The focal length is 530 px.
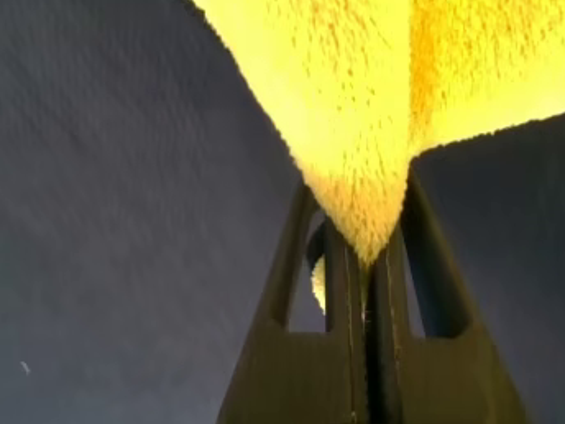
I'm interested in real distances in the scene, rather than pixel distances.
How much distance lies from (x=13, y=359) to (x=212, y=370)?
0.255 ft

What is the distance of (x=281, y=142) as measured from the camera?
5.40 inches

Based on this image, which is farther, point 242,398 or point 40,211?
point 40,211

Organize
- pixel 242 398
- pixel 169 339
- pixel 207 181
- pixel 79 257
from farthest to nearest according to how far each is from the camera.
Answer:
pixel 169 339 > pixel 79 257 > pixel 207 181 > pixel 242 398

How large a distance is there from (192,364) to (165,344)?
0.016 meters

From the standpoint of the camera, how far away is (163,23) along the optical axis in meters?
0.117

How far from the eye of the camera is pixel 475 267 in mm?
166

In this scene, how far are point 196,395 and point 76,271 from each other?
0.085 metres

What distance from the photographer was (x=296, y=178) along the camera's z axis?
14.5cm

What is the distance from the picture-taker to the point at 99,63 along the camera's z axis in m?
0.125

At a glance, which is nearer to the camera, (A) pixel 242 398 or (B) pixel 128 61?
(A) pixel 242 398

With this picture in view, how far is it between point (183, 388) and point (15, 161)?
122mm

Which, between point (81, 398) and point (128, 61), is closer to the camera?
point (128, 61)

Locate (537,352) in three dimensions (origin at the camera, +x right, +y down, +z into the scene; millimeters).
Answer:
(98, 54, 197)

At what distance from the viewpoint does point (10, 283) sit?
18.1cm

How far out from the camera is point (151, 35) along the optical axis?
11.9cm

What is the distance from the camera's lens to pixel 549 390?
0.214 m

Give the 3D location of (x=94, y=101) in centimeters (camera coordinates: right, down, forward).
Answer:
(-4.6, -2.7, 13.2)

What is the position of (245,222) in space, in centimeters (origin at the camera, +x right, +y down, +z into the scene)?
(-1.1, 0.3, 15.8)

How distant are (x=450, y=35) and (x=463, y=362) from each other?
7.1 centimetres

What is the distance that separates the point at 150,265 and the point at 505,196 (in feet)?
0.361

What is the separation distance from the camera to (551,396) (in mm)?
218

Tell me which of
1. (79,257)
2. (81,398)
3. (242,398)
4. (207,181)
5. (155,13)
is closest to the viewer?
(242,398)
